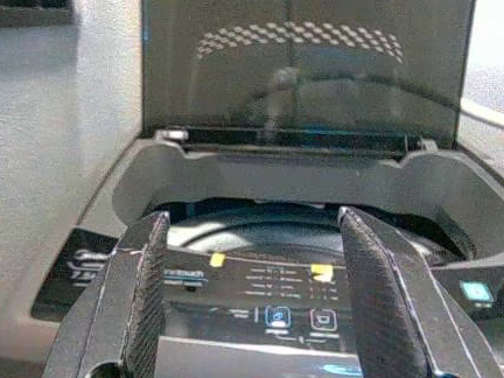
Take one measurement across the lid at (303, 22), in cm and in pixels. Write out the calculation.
True span ≈ 40.6 cm
Edge pixels: (143, 16), (469, 29)
Span in pixels = √((469 - 143)² + (29 - 16)²) = 326 px
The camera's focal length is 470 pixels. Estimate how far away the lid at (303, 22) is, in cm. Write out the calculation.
Distance = focal length × true span / span in pixels = 470 × 40.6 / 326 = 58.5 cm
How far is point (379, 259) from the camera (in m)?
0.083
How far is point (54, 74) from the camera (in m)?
0.716
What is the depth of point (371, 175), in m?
0.606
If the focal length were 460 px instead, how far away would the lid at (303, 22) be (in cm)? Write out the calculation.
Distance = focal length × true span / span in pixels = 460 × 40.6 / 326 = 57.3 cm
